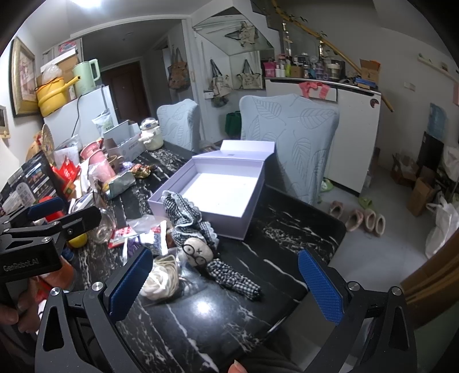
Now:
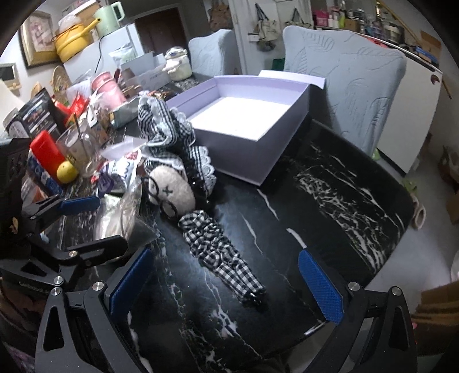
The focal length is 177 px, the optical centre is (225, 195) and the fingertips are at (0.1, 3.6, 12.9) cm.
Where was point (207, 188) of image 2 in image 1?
[214, 246]
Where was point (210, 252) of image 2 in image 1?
[228, 278]
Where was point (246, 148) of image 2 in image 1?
[233, 221]
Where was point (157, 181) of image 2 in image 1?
[193, 246]
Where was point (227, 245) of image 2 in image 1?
[236, 272]
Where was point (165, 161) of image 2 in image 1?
[193, 234]
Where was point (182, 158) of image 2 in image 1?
[199, 231]
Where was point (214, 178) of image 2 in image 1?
[218, 239]
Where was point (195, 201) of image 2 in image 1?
[213, 254]
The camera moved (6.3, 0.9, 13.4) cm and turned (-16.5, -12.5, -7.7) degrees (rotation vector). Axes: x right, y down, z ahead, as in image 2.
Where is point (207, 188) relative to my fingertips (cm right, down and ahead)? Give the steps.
In image 1: (214, 246)
Lens distortion: small
Without the rotation = (214, 246) rotated by (16.5, 12.5, 7.7) degrees = (250, 195)
Shift in x = 250 - 207 = 43 px
Pixels from centre = 250 - 225 = 25 px
Depth = (focal length * move right - pixels from centre * move ahead) / shift = (177 * 6.3 - 25 * 13.4) / 43 = (1115.1 - 335) / 43 = 780.1 / 43 = 18.1 cm
Right of the camera = (x - centre x) * depth / focal length = (207 - 225) * 18.1 / 177 = -1.8 cm
Down from the camera = (y - centre y) * depth / focal length = (188 - 195) * 18.1 / 177 = -0.7 cm
From the fingertips = (right, down, depth) - fingertips = (-1.8, -0.7, 18.1) - (0.1, 3.6, 12.9) = (-1.9, -4.3, 5.2) cm
Would the fingertips close on that exact spot? no
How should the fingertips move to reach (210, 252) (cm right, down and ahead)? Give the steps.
In image 1: (228, 278)
Lens distortion: small
Without the rotation = (228, 278) rotated by (16.5, 12.5, 7.7) degrees = (258, 225)
Shift in x = 258 - 210 = 48 px
Pixels from centre = 258 - 225 = 33 px
Depth = (focal length * move right - pixels from centre * move ahead) / shift = (177 * 6.3 - 33 * 13.4) / 48 = (1115.1 - 442.2) / 48 = 672.9 / 48 = 14.0 cm
Right of the camera = (x - centre x) * depth / focal length = (210 - 225) * 14.0 / 177 = -1.2 cm
Down from the camera = (y - centre y) * depth / focal length = (252 - 195) * 14.0 / 177 = 4.5 cm
From the fingertips = (right, down, depth) - fingertips = (-1.2, 4.5, 14.0) - (0.1, 3.6, 12.9) = (-1.3, 0.9, 1.1) cm
Would the fingertips close on that exact spot? maybe
